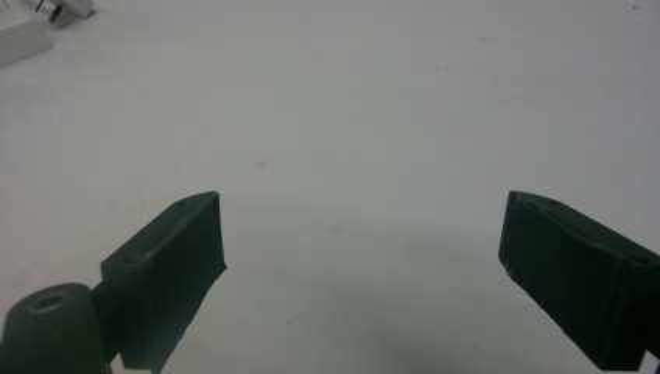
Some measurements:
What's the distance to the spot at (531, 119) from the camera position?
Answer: The z-distance from the camera to the spot at (531, 119) is 19.4 centimetres.
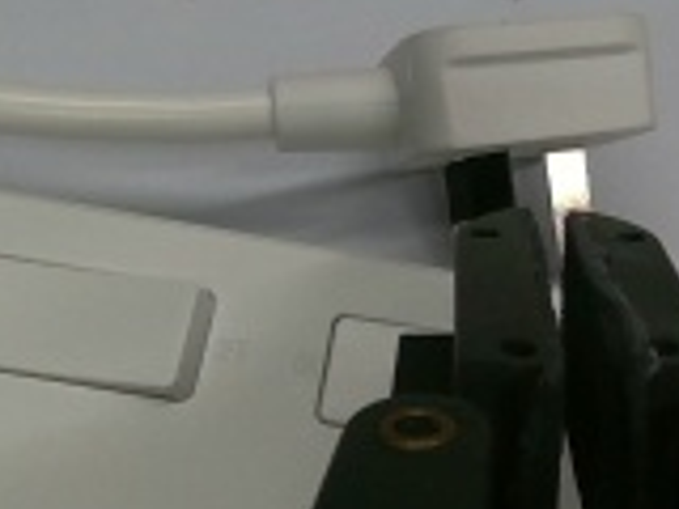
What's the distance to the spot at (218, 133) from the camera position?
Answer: The z-distance from the camera to the spot at (218, 133) is 13.2 centimetres.
